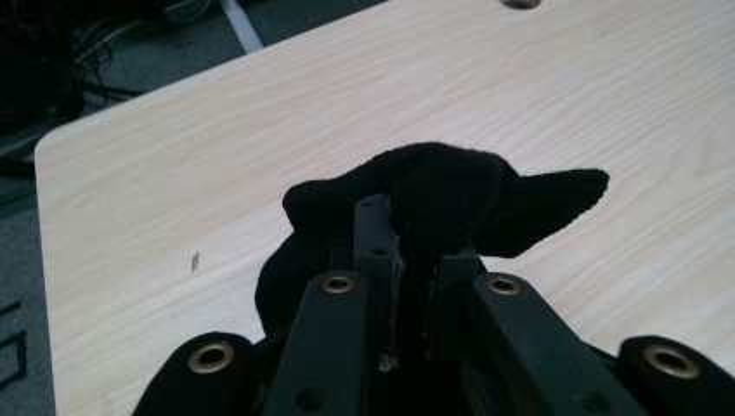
Roughly how far is point (654, 47) from point (657, 215) in the actual scene? I need it in meters. Roughly is fine. Number only.
=> 0.21
distance from point (169, 304) to point (63, 331)? I need it in meters. Roughly is fine. Number only.
=> 0.08
What depth does the camera see point (654, 47) at? I need it in meters. Roughly is fine. Number only.
=> 0.39
Let me know the depth of point (63, 331). I need it in meters. Roughly is fine. Number only.
=> 0.27
What is the depth value of point (718, 39)? I need it in meters. Roughly is fine. Number only.
=> 0.39
How much distance separates the camera from point (657, 215)? I need it in meters. Roughly is fine. Number only.
=> 0.29
the depth at point (215, 347)? I need it in meters. Roughly is fine. Number only.
=> 0.06
Point (649, 21) further away than point (169, 304)?
=> Yes.
